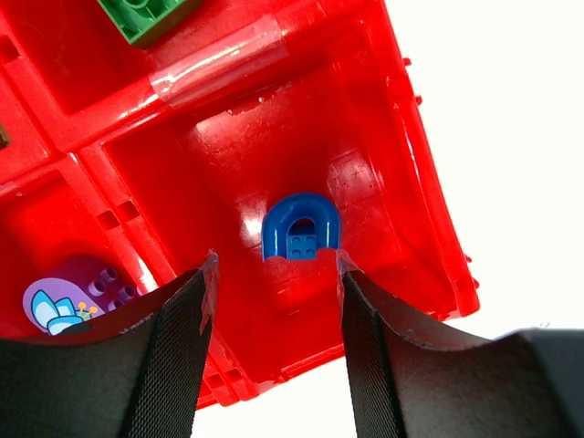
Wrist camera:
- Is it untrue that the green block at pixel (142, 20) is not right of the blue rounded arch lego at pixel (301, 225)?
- no
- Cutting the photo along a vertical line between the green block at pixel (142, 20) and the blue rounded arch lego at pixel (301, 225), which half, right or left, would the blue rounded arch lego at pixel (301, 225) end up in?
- right
